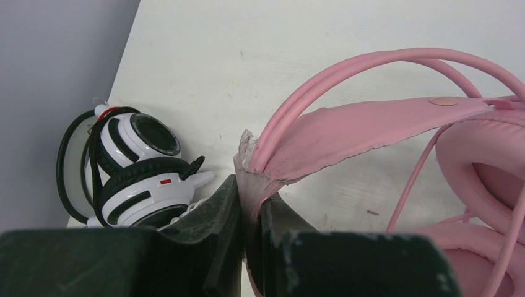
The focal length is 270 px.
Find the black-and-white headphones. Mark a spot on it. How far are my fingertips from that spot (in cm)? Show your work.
Where the fingertips would meet: at (251, 182), depth ~ 14.9 cm
Black-and-white headphones: at (145, 196), depth ~ 25.8 cm
Forward = object depth - fingertip depth = 25.8 - 14.9 = 10.9 cm
Right of the fingertips ~ -10.7 cm
Down from the fingertips ~ 2.6 cm
Total distance = sqrt(forward**2 + right**2 + down**2) = sqrt(10.9**2 + (-10.7)**2 + 2.6**2) = 15.5 cm
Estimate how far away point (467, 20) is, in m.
0.30
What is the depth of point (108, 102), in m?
0.40
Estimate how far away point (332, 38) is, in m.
0.34
